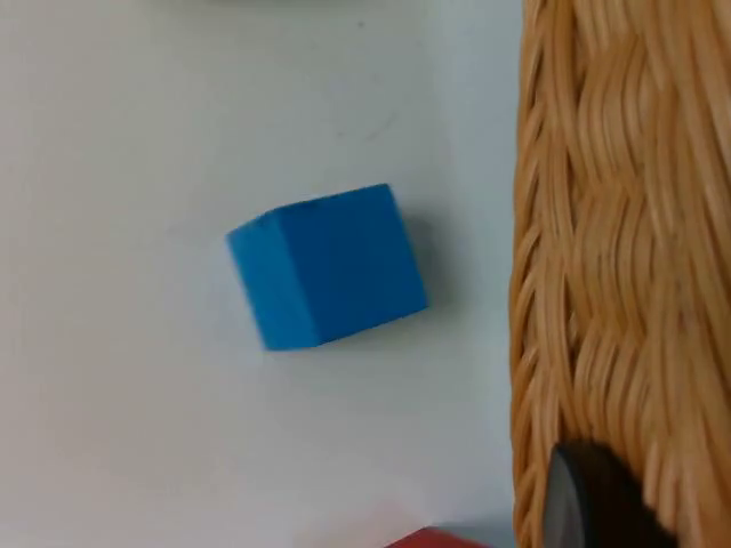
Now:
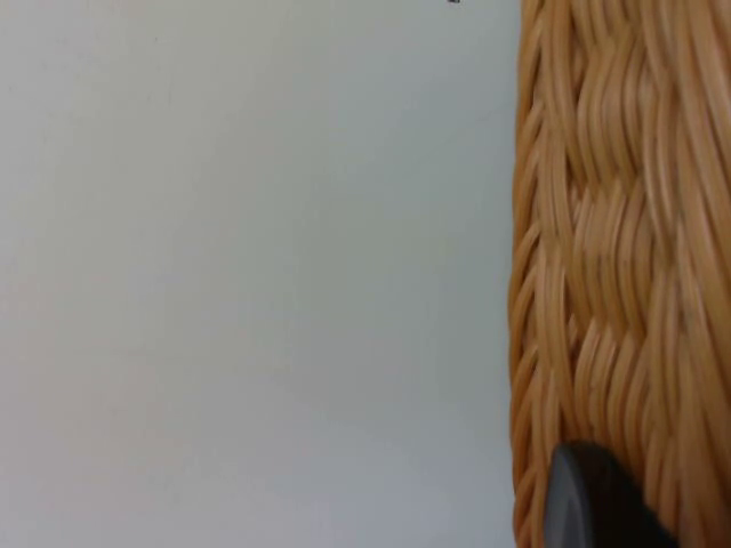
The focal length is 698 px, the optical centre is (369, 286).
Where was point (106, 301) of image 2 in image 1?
out of view
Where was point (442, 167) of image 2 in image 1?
out of view
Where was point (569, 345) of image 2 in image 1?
moved
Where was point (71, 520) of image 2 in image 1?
out of view
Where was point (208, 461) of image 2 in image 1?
out of view
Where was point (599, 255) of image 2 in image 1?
moved
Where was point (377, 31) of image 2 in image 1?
out of view
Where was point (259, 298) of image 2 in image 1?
out of view
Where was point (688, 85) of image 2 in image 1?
moved
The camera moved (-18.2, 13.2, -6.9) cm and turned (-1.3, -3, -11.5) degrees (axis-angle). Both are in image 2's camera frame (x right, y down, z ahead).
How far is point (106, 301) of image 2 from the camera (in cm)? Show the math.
In image 1: out of view, so can't triangulate
Depth by eye ≈ 23.7 cm
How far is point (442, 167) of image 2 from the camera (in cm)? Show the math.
In image 1: out of view, so can't triangulate
Depth by eye ≈ 29.8 cm
